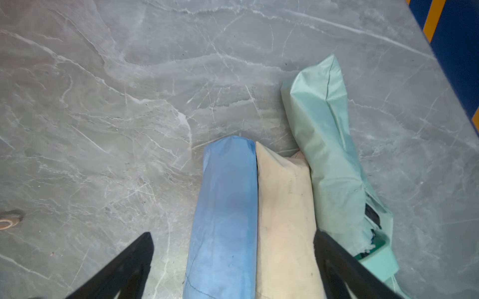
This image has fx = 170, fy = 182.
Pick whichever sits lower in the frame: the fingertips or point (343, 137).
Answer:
In the frame, the fingertips appear lower than point (343, 137).
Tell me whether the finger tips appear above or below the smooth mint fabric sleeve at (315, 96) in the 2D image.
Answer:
In the 2D image, the finger tips are below the smooth mint fabric sleeve at (315, 96).
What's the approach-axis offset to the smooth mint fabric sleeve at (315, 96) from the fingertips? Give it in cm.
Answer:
I'd say 12.9 centimetres.
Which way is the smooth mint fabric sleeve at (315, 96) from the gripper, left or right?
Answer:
From what I can see, right.
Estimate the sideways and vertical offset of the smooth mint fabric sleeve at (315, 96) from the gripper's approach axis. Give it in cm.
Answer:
Move the gripper 8.8 centimetres right and 5.2 centimetres up.
